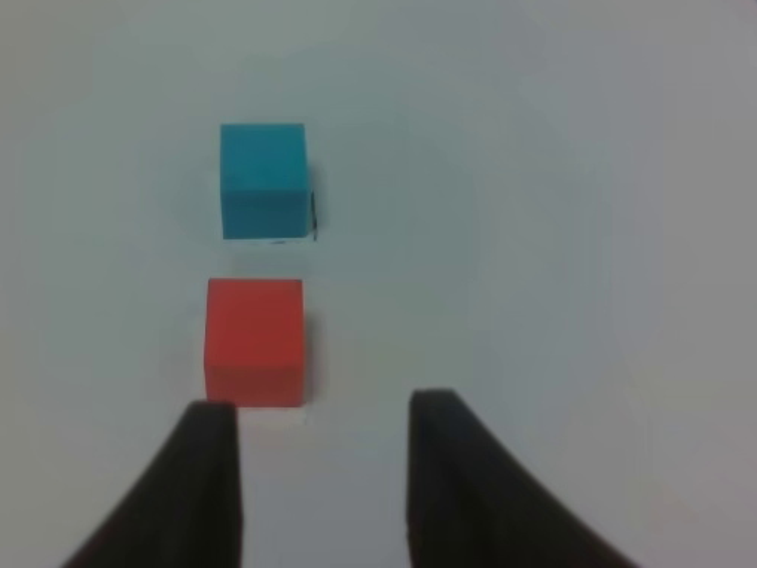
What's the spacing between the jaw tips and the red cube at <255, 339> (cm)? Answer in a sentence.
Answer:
The red cube at <255, 339> is located 24.5 cm from the end effector's fingertips.
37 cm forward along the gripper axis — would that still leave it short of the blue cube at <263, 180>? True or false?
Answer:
false
